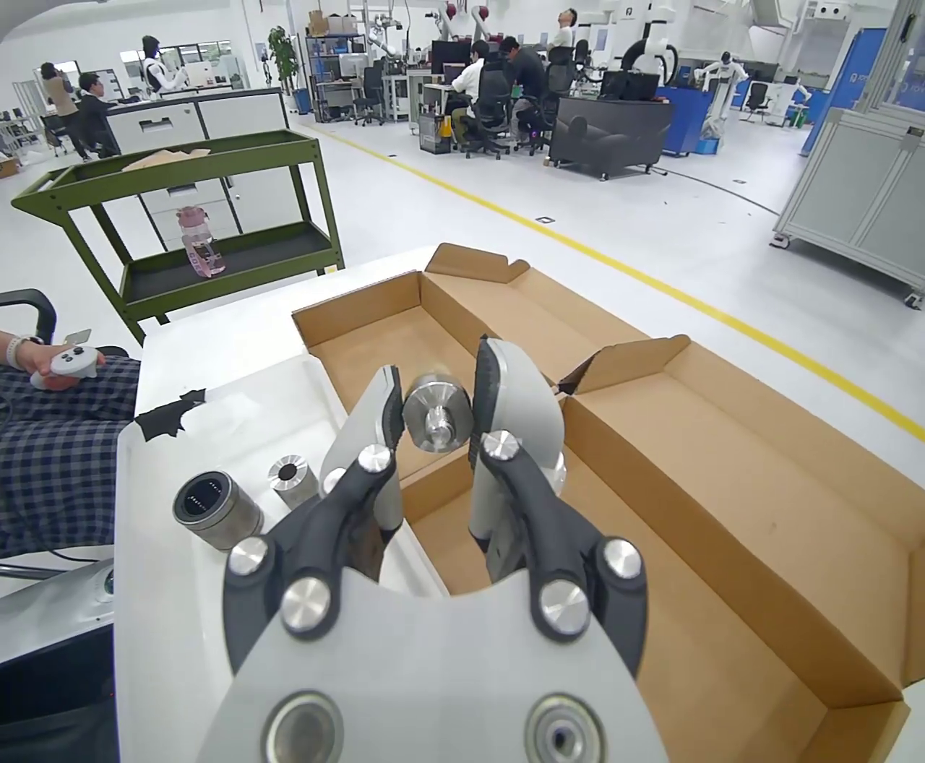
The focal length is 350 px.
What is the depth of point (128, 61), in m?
4.338
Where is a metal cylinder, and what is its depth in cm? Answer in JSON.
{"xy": [290, 475], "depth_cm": 34.0}
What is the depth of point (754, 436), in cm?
37.9
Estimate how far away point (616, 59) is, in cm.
292.1
